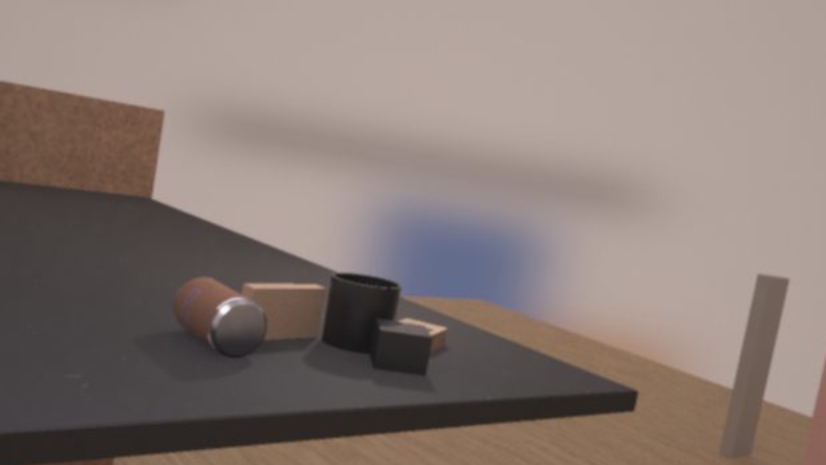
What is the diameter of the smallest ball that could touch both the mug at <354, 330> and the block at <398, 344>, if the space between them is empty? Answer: approx. 0.5 cm
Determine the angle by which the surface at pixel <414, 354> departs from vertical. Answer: approx. 0°
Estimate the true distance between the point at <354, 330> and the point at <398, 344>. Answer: approx. 8.3 cm
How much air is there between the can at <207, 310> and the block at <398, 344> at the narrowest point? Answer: approx. 13.0 cm
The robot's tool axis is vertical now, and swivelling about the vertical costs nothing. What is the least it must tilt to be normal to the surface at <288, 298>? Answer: approx. 90°
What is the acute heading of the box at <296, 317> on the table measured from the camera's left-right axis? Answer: approx. 47°
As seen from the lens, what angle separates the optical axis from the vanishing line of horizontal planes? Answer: approx. 5°
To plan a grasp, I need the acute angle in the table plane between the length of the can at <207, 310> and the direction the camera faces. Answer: approx. 37°
